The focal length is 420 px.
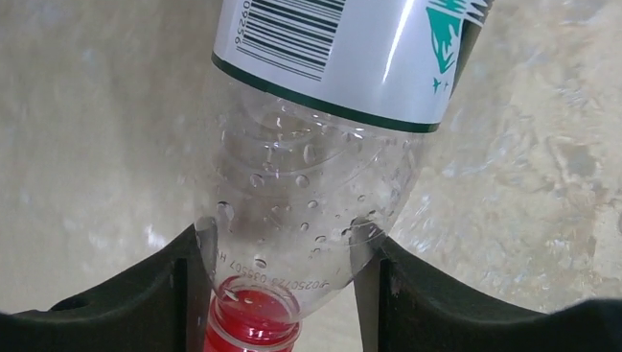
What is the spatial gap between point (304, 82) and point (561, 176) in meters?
0.149

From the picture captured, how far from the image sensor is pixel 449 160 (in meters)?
0.174

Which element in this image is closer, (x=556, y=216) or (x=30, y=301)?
(x=30, y=301)

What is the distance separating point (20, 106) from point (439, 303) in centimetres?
14.4

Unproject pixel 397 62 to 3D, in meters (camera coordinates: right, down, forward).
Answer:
(0.018, -0.024, 0.090)

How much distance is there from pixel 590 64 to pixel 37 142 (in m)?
0.209

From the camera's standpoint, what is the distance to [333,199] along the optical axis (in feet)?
0.335

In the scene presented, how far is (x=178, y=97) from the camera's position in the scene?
144mm

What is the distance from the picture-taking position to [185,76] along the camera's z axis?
0.463 feet

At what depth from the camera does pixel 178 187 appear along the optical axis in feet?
0.520

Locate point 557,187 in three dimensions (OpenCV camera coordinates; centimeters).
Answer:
(11.0, 0.5, 19.0)

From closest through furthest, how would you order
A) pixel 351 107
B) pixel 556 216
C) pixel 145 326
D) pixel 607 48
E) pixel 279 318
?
pixel 145 326 → pixel 351 107 → pixel 279 318 → pixel 607 48 → pixel 556 216

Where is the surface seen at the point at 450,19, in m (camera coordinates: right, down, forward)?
(0.030, -0.034, 0.091)

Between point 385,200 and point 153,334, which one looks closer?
point 153,334

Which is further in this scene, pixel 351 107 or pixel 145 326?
pixel 351 107

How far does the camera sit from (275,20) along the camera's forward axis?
89mm

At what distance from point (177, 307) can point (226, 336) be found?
32 mm

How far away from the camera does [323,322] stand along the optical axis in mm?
203

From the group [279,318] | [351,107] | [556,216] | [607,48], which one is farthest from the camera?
[556,216]

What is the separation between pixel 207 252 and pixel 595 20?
6.35 inches

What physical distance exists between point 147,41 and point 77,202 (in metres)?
0.068

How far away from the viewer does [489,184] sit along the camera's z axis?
183 millimetres

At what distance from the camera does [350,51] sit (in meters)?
0.089
